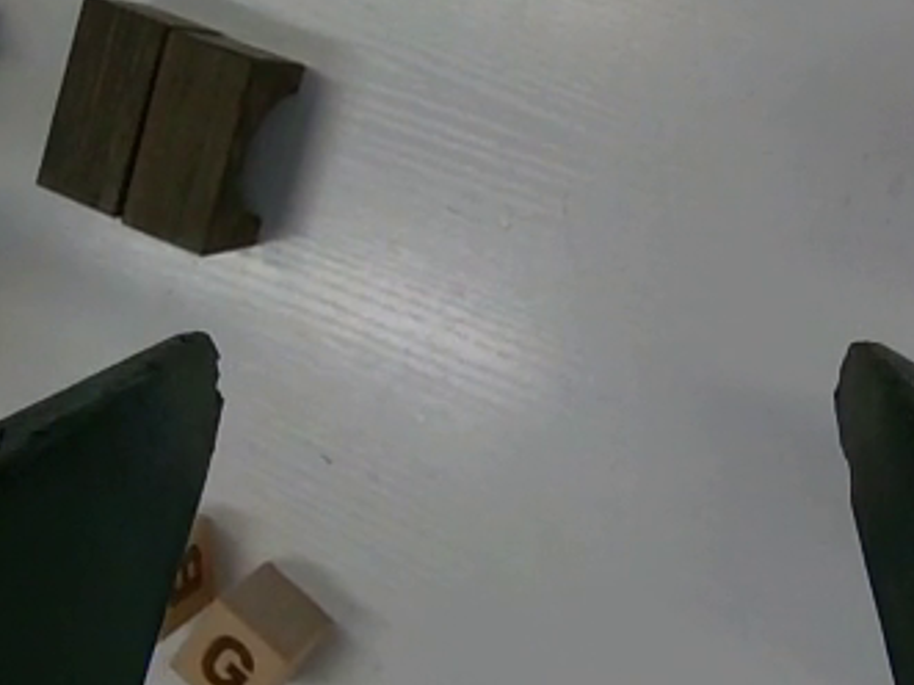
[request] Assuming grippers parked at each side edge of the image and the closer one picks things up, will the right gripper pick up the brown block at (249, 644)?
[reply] no
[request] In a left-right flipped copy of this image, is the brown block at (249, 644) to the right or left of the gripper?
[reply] right
